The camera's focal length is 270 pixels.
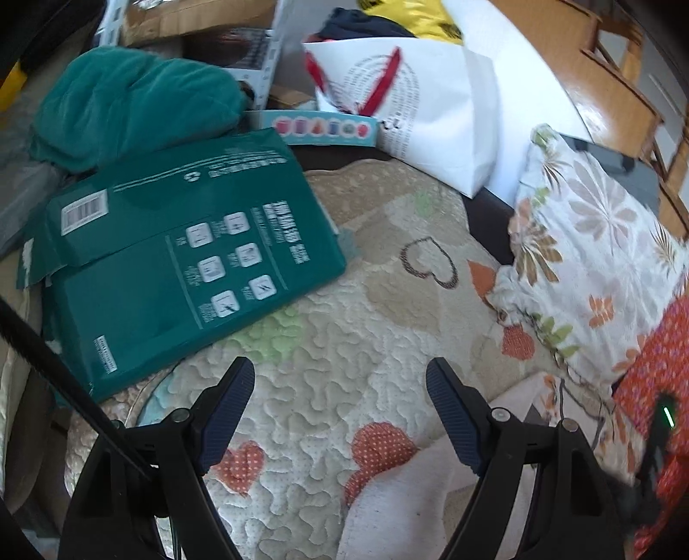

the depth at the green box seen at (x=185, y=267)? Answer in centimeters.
Estimated at 20.5 cm.

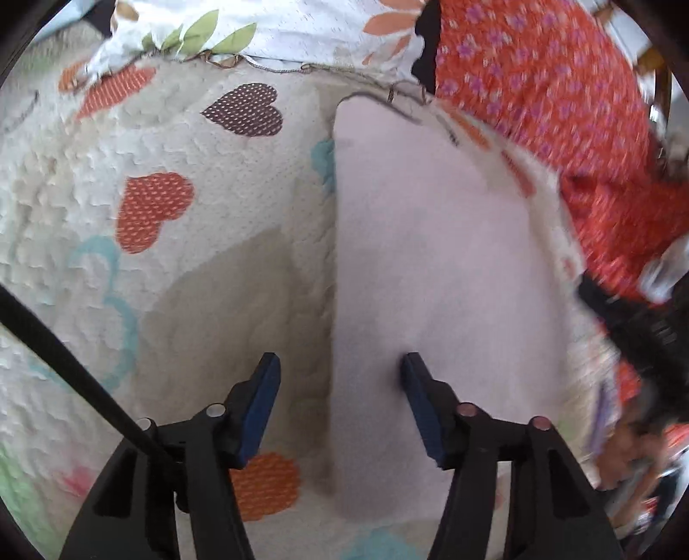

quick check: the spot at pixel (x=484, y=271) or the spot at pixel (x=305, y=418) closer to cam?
The nearer one is the spot at pixel (x=305, y=418).

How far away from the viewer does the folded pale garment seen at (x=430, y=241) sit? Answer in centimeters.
I'd estimate 16.9 cm.

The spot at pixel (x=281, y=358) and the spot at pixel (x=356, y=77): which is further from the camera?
Farther: the spot at pixel (x=356, y=77)

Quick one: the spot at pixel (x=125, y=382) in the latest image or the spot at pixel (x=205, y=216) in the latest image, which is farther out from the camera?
My answer is the spot at pixel (x=205, y=216) in the latest image.

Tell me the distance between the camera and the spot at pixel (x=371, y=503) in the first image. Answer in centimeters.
I'd estimate 15.9 cm.

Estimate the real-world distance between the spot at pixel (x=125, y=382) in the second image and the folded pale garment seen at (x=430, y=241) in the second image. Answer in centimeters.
About 20.6 cm apart.

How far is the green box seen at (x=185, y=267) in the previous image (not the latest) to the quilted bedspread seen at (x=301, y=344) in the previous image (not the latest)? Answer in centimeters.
It's about 13.2 cm.

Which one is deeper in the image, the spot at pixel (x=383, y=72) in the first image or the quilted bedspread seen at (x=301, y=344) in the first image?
The spot at pixel (x=383, y=72) in the first image.

